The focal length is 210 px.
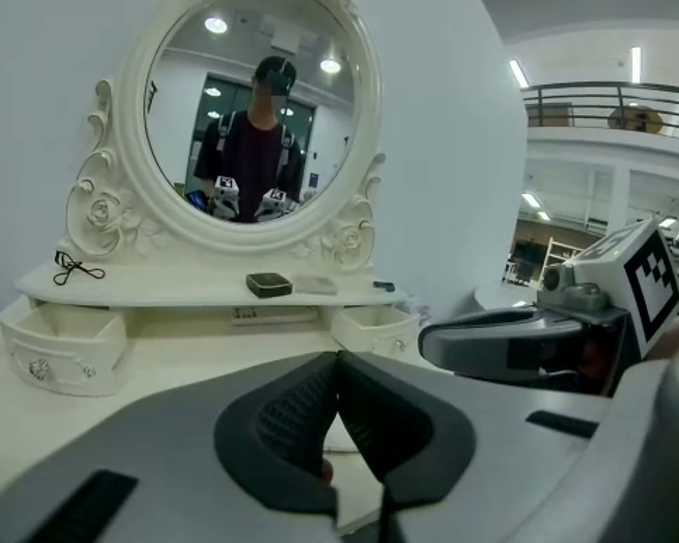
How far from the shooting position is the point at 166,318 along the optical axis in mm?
342

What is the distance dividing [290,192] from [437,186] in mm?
544

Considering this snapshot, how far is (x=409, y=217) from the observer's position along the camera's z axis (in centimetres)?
66.1

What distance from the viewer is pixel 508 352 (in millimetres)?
101

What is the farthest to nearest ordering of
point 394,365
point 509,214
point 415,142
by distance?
1. point 509,214
2. point 415,142
3. point 394,365

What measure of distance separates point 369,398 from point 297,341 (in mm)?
342

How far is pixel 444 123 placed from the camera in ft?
1.996

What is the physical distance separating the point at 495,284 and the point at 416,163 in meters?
1.153

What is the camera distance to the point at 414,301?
0.542 metres

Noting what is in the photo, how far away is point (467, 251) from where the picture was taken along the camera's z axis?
952 mm

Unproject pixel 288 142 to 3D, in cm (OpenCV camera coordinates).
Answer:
(-11.0, -27.8, 40.5)

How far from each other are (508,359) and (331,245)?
0.430 meters

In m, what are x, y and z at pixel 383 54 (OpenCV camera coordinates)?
(0.120, -0.574, 0.395)

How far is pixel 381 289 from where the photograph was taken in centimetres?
50.0

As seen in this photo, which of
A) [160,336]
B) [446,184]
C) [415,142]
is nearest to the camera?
[160,336]

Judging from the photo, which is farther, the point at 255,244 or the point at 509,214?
the point at 509,214

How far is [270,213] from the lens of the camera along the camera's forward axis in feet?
1.404

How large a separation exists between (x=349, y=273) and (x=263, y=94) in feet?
1.515

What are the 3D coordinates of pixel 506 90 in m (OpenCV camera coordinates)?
(1.019, -1.052, 0.813)

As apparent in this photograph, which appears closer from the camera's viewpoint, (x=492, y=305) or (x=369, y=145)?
(x=369, y=145)

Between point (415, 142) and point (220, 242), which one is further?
point (415, 142)

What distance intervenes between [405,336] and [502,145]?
124.3 cm

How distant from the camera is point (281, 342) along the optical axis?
0.387 m
